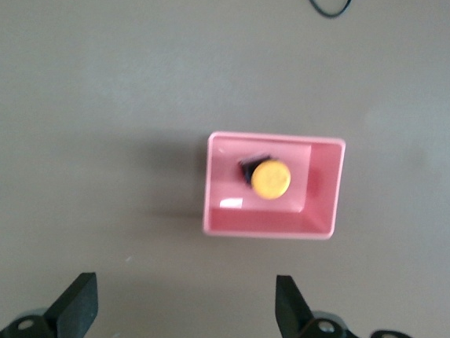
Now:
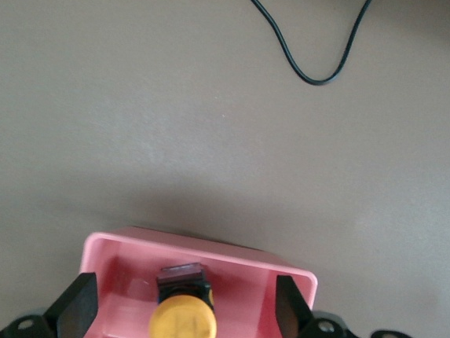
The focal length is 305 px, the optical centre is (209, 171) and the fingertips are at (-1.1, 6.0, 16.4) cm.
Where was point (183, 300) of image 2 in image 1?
[268, 162]
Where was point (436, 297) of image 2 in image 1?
[425, 156]
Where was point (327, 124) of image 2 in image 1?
[342, 46]
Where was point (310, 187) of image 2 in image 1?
[333, 93]
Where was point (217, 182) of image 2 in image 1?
[269, 98]
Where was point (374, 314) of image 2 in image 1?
[382, 174]
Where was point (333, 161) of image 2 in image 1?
[348, 73]
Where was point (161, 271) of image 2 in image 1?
[242, 161]
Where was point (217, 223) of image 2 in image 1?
[273, 126]
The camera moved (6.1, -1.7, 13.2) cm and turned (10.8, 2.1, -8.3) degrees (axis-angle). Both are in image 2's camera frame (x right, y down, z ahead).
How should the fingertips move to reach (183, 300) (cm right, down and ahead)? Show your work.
Match in image 1: (268, 162)
Lens distortion: small
With the camera's turn undone = (268, 162) rotated by (-10.8, -2.1, 8.3) degrees = (254, 228)
Disparity in y = 228 - 300 = -72 px
Pixels from centre = 228 - 171 = 57 px
Depth = (focal length * move down - pixels from centre * move ahead) / disparity = (305 * (-1.7) - 57 * 13.2) / (-72) = (-518.5 - 752.4) / (-72) = -1270.9 / (-72) = 17.7 cm
Right of the camera = (x - centre x) * depth / focal length = (183 - 209) * 17.7 / 305 = -1.5 cm
Down from the camera = (y - centre y) * depth / focal length = (300 - 171) * 17.7 / 305 = 7.5 cm
From the fingertips = (right, down, depth) - fingertips = (-1.5, 7.5, 17.7) - (-1.1, 6.0, 16.4) = (-0.4, 1.5, 1.3) cm
Is that point where the fingertips would close? maybe
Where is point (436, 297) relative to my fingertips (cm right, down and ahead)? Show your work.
Match in image 1: (425, 156)
Lens distortion: small
With the camera's turn undone = (425, 156) rotated by (-10.8, -2.1, 8.3) degrees = (408, 244)
Disparity in y = 244 - 297 = -53 px
Pixels from centre = 244 - 171 = 73 px
Depth = (focal length * move down - pixels from centre * move ahead) / disparity = (305 * (-1.7) - 73 * 13.2) / (-53) = (-518.5 - 963.6) / (-53) = -1482.1 / (-53) = 28.0 cm
Right of the camera ≈ 21.1 cm
Down from the camera ≈ 11.6 cm
From the fingertips = (right, down, depth) - fingertips = (21.1, 11.6, 28.0) - (-1.1, 6.0, 16.4) = (22.2, 5.6, 11.6) cm
Is that point where the fingertips would close? no
